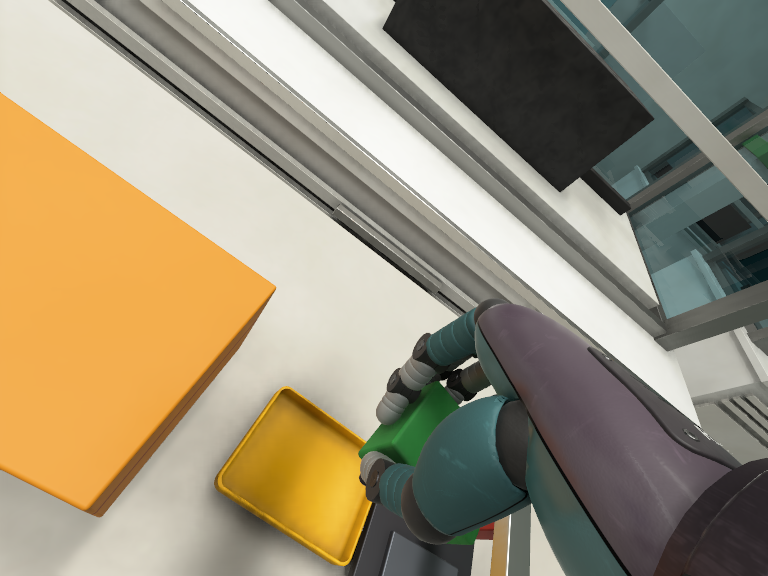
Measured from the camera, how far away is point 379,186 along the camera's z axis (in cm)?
60.9

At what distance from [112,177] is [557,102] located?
3.064 ft

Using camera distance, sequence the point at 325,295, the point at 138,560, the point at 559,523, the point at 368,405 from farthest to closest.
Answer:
the point at 325,295 > the point at 368,405 > the point at 138,560 > the point at 559,523

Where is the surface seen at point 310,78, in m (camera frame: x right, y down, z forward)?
(-0.138, -0.395, 0.640)

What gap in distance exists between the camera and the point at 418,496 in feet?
0.35

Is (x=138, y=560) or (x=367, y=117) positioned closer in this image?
(x=138, y=560)

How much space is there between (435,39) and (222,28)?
1.648 ft

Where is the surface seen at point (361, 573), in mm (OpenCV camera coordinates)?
(-21, 271, 322)

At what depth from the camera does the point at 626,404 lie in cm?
7.6

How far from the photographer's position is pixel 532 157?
3.035 feet

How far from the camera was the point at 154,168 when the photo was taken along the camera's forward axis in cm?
44.8

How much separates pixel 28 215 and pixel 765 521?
0.29m

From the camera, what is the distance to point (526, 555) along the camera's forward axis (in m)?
0.28

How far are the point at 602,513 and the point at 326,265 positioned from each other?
485 millimetres

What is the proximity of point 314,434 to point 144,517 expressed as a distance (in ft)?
0.52

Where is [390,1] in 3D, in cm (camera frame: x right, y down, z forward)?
(1.9, -85.8, 101.7)

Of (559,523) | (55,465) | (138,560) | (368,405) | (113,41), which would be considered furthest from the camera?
(113,41)

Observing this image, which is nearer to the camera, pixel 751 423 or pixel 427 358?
pixel 427 358

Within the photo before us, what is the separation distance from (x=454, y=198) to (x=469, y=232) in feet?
0.29

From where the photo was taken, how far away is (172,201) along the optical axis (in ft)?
1.44

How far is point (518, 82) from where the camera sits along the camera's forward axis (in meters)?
0.83

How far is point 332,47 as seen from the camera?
0.72m

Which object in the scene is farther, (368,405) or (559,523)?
(368,405)
